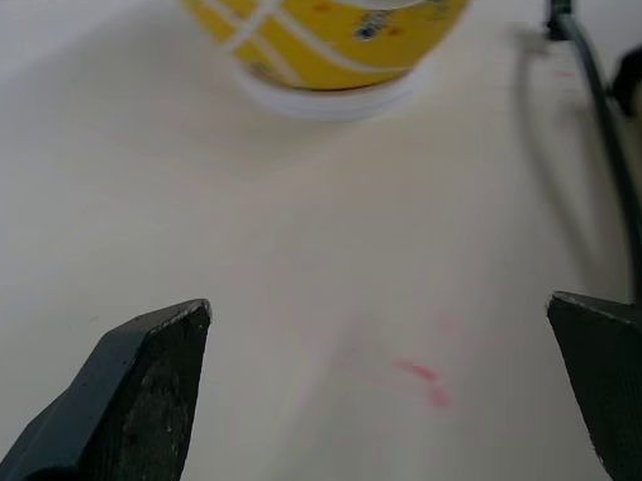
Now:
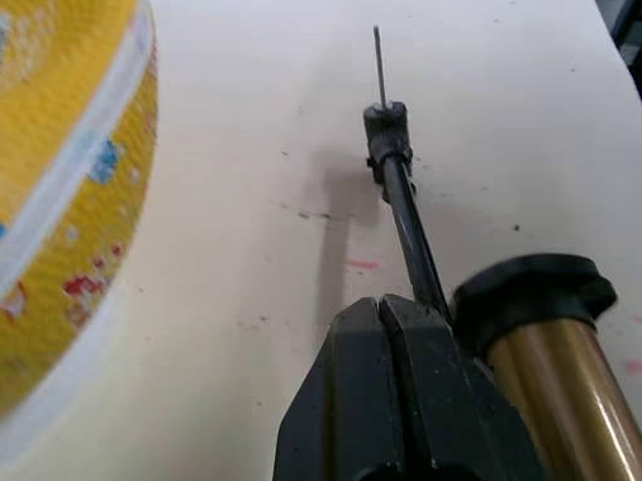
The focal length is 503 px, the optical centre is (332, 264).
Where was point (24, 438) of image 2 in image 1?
[389, 93]
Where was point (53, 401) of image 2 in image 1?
[399, 85]
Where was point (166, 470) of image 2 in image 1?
[451, 110]
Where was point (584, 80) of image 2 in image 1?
out of view
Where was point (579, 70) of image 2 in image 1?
out of view
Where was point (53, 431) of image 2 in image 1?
[401, 93]
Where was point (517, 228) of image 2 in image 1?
out of view
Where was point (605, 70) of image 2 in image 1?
out of view
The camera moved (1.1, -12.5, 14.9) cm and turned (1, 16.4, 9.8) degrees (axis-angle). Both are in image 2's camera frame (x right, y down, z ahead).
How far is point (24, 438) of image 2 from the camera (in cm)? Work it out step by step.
Match in image 1: (389, 93)
Lens distortion: small
Without the rotation = (389, 93) rotated by (-1, -16.4, -9.8) degrees = (215, 105)
Parallax in y = 105 − 438 = -333 px
Pixels from centre = 105 − 264 = -159 px
Depth = (focal length × move down − pixels from centre × move ahead) / parallax = (503 × (-12.5) − (-159) × 14.9) / (-333) = (-6287.5 − (-2369.1)) / (-333) = -3918.4 / (-333) = 11.8 cm
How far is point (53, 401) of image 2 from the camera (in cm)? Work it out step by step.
Match in image 1: (399, 85)
Lens distortion: small
Without the rotation = (399, 85) rotated by (-1, -16.4, -9.8) degrees = (224, 96)
Parallax in y = 96 − 401 = -305 px
Pixels from centre = 96 − 264 = -168 px
Depth = (focal length × move down − pixels from centre × move ahead) / parallax = (503 × (-12.5) − (-168) × 14.9) / (-305) = (-6287.5 − (-2503.2)) / (-305) = -3784.3 / (-305) = 12.4 cm
